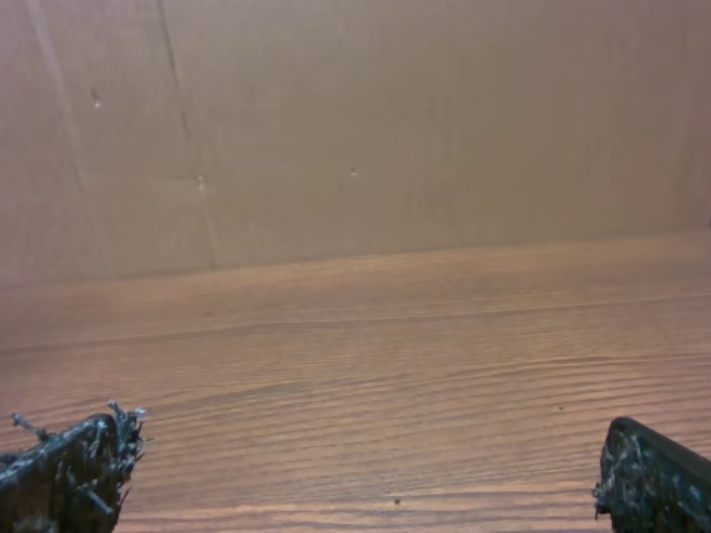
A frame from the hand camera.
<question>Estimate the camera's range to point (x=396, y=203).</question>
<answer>619 mm</answer>
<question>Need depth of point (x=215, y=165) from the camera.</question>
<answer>600 mm</answer>
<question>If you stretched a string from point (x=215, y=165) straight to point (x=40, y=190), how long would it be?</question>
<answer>226 mm</answer>
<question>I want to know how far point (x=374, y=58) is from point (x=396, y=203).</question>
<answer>175 mm</answer>
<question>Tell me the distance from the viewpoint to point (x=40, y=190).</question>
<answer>613 mm</answer>
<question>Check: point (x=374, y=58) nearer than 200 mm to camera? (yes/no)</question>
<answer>no</answer>
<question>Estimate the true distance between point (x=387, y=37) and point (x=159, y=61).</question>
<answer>261 mm</answer>
